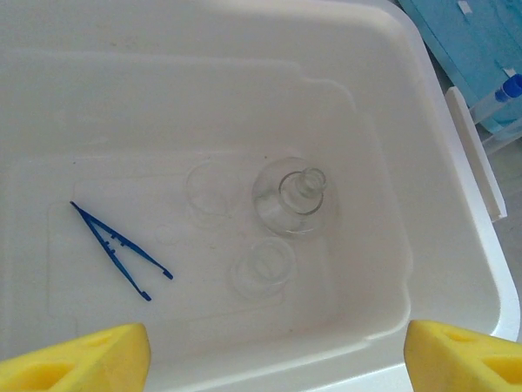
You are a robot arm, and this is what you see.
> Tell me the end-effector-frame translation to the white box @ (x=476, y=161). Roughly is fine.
13cm to the right / 1cm up / 14cm forward
